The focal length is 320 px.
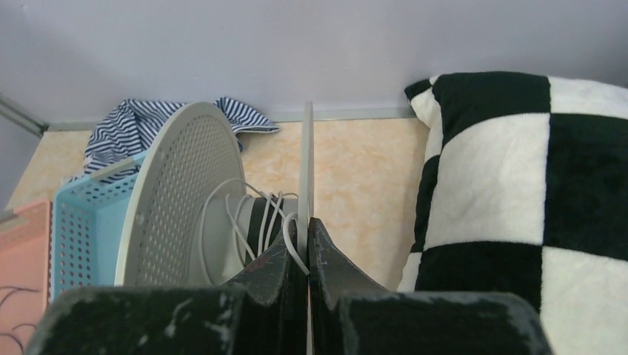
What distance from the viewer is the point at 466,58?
51.2 cm

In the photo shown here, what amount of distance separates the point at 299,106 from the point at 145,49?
0.942 feet

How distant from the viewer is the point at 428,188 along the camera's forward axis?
445 millimetres

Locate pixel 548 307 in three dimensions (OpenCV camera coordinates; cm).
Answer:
(18.6, 10.1, 25.1)

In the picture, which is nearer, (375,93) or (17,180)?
(375,93)

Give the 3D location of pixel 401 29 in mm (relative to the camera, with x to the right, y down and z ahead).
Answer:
(130, -224, 474)

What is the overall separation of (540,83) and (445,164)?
0.141 meters

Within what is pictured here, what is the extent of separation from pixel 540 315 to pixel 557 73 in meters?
0.452

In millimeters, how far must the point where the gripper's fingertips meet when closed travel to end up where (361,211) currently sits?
382

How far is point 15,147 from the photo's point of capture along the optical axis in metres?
0.713

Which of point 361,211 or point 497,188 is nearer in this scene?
point 497,188

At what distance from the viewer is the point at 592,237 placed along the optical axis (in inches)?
10.23

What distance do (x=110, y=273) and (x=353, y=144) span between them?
0.475 metres

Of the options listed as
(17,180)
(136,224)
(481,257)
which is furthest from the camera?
(17,180)

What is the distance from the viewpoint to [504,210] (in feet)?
0.988

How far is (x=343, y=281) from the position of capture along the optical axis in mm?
78

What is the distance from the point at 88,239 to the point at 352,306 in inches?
26.03

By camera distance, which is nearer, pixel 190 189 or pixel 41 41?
pixel 190 189

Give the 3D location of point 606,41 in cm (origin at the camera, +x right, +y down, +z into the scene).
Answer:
(43.1, -20.3, 46.6)

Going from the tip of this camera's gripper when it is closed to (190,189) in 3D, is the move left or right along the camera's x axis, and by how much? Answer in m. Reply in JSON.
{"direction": "left", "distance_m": 0.061}

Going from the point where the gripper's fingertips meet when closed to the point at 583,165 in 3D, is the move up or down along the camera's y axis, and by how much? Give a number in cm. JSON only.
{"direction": "up", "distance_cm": 3.4}

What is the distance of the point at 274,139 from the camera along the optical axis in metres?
0.612

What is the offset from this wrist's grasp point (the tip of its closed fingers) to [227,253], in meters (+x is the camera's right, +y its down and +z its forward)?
(-0.043, 0.020, 0.025)

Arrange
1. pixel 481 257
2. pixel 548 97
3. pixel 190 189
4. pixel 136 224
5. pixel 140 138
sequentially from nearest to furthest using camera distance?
1. pixel 136 224
2. pixel 190 189
3. pixel 481 257
4. pixel 548 97
5. pixel 140 138

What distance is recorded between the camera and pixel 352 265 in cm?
9.1

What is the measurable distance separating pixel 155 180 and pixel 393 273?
1.337 feet

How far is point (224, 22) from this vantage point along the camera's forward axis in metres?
0.484
